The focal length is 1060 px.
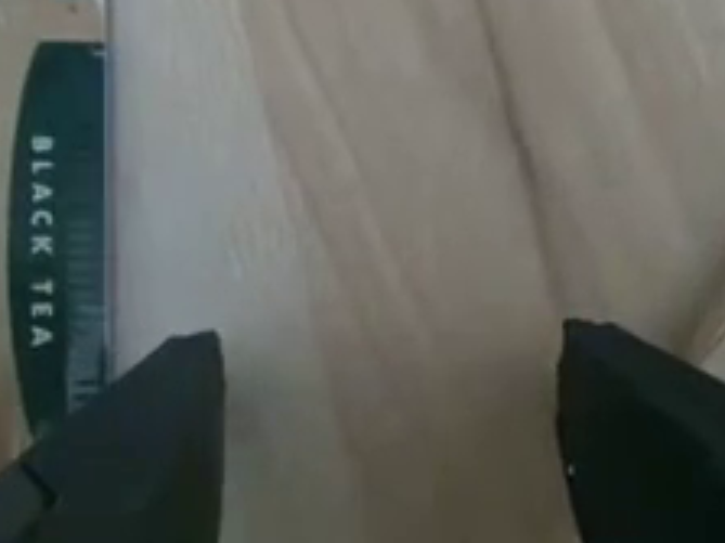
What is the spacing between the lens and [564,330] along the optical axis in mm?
111

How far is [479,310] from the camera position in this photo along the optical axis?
0.112 meters

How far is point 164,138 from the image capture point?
0.371 feet

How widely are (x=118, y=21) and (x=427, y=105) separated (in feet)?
0.117

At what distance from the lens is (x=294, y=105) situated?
0.114 metres

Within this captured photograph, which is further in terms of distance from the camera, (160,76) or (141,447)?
(160,76)

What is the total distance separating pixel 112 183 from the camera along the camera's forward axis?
112mm

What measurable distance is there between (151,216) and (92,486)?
0.046 metres

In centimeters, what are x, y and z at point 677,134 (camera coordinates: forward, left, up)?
(11.4, -3.4, 1.5)

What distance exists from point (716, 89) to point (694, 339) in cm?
2.7

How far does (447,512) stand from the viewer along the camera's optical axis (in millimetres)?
109

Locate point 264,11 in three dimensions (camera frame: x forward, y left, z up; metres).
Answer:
(0.115, 0.011, 0.029)

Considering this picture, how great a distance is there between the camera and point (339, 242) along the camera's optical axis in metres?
0.112

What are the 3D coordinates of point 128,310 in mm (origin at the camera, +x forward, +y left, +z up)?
(111, 25, -4)

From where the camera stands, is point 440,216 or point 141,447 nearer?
point 141,447

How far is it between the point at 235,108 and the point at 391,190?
0.063 ft

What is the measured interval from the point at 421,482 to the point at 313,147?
3.6 centimetres

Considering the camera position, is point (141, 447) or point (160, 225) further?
point (160, 225)

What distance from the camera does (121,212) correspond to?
112mm

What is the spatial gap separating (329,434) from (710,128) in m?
0.052

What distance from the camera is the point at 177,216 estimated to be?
112 mm
